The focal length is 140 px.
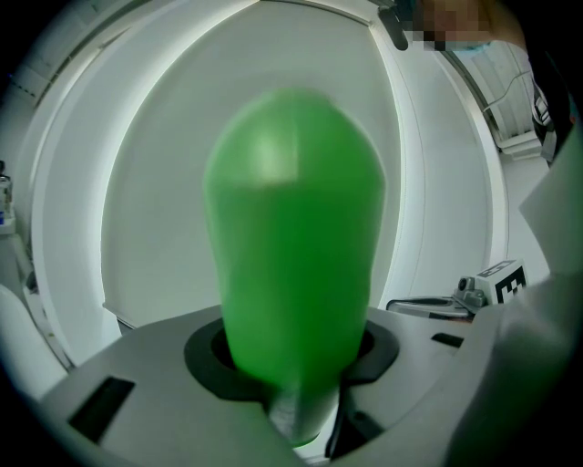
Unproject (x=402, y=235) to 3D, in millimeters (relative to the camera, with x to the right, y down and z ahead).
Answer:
(287, 7, 303)

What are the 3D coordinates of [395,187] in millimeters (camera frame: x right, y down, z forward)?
(271, -120, 301)

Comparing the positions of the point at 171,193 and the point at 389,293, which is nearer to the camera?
the point at 171,193

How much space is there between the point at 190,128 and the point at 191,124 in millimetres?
11

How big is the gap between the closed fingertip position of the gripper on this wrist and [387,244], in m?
0.301

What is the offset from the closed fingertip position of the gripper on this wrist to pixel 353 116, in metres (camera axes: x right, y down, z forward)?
(0.151, -0.355, 0.164)

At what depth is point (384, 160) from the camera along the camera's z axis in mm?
293

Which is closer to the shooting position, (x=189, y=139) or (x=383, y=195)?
(x=189, y=139)

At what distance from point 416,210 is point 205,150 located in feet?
1.674

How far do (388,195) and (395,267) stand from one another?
188 mm

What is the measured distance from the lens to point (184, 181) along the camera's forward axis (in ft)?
0.746

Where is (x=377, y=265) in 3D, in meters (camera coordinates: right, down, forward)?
(0.209, 0.080, 0.301)

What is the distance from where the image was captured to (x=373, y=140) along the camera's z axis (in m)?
0.286

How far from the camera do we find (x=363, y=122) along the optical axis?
0.915ft

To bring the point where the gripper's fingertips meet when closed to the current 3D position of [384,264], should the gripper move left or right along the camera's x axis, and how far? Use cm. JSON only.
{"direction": "right", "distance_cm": 22.6}

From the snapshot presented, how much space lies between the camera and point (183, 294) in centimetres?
23.5

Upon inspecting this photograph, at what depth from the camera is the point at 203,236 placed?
0.783 ft

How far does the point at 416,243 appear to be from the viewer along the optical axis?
0.270 metres

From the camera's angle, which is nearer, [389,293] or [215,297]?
[215,297]

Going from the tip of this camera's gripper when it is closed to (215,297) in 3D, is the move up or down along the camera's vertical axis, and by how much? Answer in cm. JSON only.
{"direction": "down", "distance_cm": 8.0}

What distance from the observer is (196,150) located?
0.227m

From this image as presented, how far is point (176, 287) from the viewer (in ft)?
0.761

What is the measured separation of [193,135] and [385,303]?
2.044 feet

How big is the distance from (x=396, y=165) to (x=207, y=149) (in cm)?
46.5

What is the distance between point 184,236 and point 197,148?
0.186 m
